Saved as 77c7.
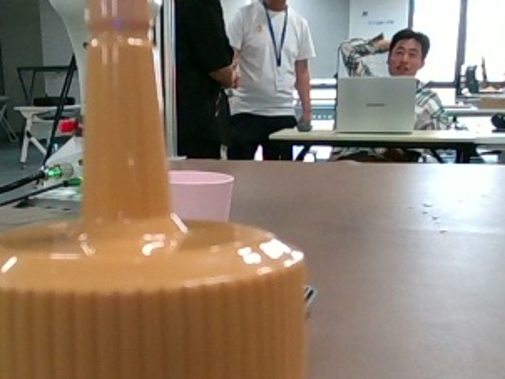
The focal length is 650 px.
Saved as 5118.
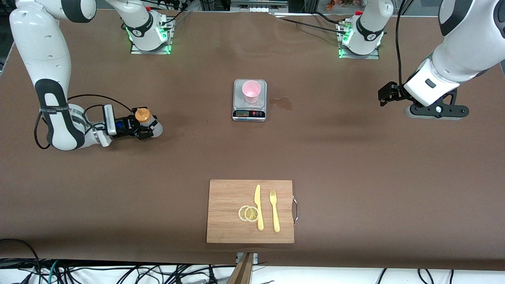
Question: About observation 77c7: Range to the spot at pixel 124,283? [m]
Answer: Roughly 0.072 metres

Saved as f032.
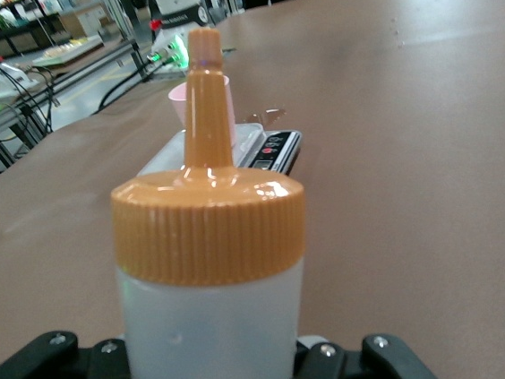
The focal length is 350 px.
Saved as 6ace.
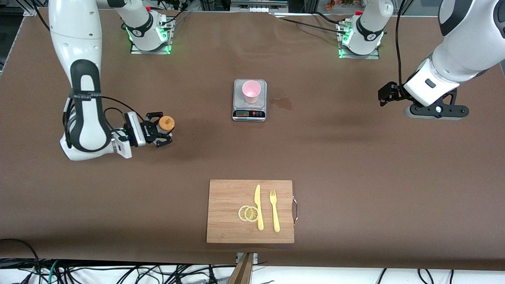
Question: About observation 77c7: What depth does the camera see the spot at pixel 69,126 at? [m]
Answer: Roughly 1.096 metres

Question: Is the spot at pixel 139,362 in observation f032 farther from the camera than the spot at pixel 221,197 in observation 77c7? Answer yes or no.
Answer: No

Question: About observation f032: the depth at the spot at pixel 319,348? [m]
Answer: Roughly 0.114 metres

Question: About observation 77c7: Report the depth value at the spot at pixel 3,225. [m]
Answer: Roughly 0.890 metres

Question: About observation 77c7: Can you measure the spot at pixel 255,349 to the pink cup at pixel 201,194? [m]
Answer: Roughly 0.419 metres

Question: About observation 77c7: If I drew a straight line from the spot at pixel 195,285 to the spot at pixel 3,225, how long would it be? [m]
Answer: Roughly 0.887 metres

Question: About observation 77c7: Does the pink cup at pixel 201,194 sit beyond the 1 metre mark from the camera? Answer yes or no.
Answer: No

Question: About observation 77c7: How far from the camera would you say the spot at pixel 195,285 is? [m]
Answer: Roughly 0.073 metres

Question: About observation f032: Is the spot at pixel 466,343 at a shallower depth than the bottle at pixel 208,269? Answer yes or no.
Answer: No

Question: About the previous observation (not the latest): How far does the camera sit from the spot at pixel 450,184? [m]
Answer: Roughly 0.355 metres

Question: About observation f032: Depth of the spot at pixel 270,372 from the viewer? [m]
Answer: Roughly 0.090 metres

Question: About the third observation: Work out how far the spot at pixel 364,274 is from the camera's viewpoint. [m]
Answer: Roughly 0.296 metres

